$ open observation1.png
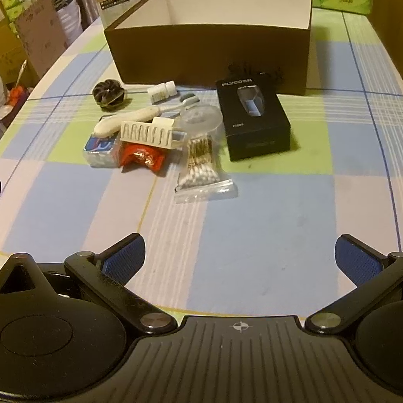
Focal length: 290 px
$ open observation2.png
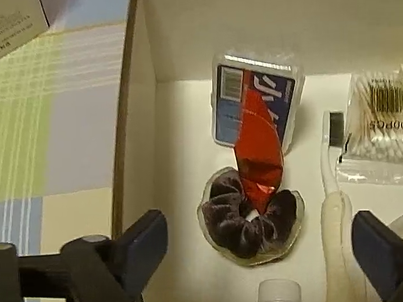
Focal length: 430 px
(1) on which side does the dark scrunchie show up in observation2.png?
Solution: right
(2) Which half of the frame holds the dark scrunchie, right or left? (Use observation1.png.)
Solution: left
